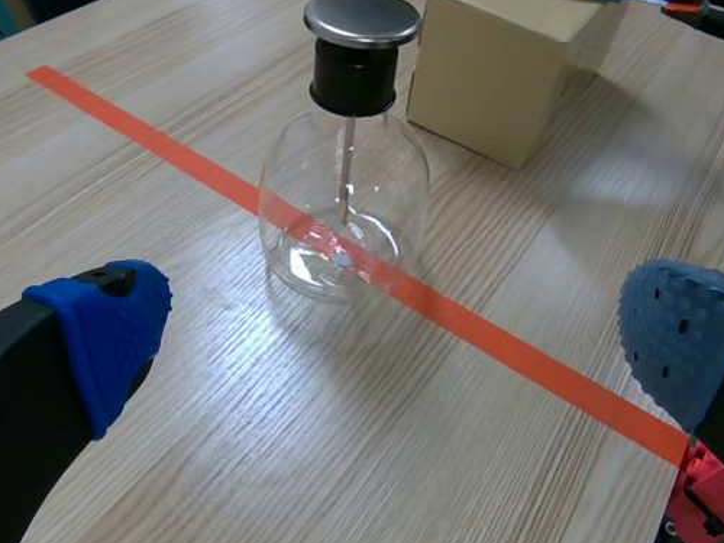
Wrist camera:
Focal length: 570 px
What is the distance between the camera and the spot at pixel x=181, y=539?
9.7 in
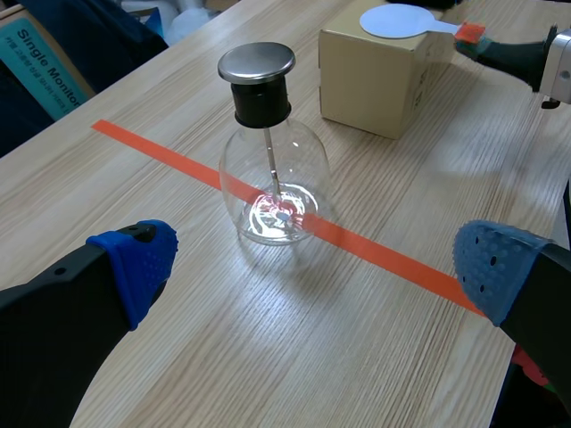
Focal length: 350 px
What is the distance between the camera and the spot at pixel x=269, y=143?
9.8 in
